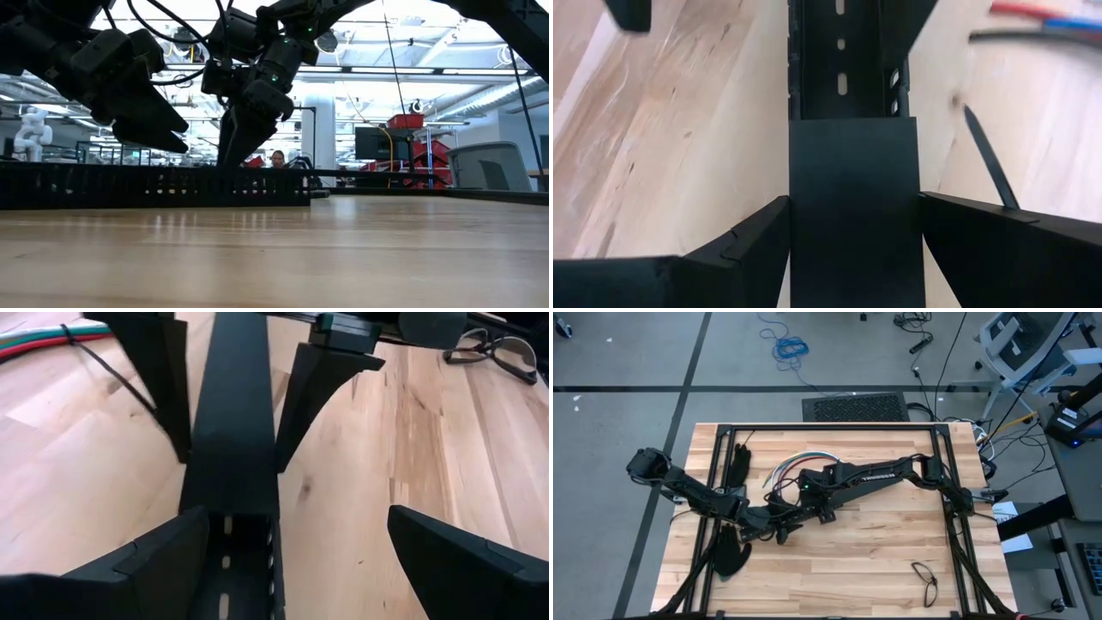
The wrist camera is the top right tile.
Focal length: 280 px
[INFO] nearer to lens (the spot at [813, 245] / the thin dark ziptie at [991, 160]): The spot at [813, 245].
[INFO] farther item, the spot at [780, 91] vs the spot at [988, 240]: The spot at [780, 91].
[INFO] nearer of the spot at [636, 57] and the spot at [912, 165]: The spot at [912, 165].
